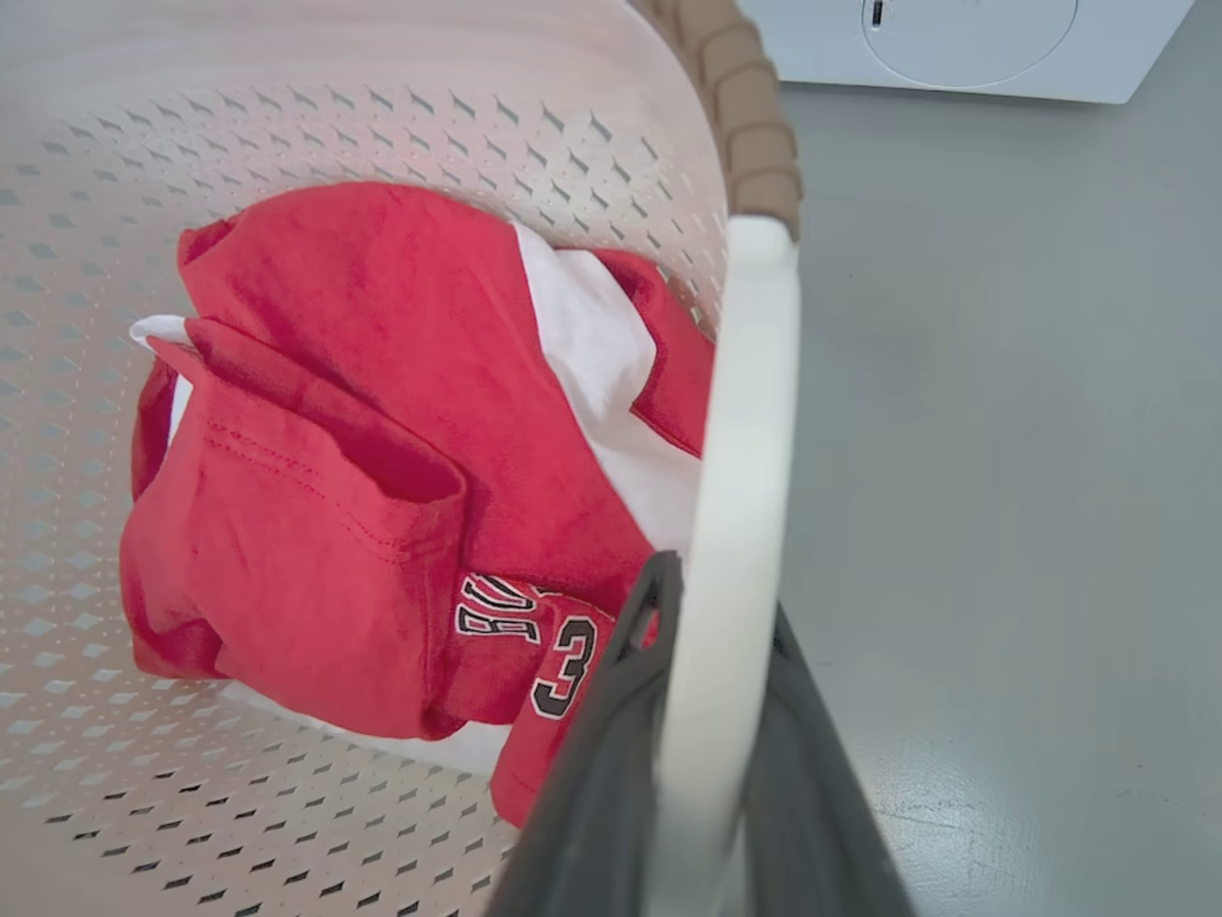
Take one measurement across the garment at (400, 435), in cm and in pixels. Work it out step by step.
Real size: about 15.7 cm
Edges: (288, 706), (490, 218)
Size in the image = sqrt((490 - 288)^2 + (706 - 218)^2) = 528 px
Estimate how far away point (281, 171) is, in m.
0.179
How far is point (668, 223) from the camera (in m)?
0.157
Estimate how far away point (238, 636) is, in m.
0.182
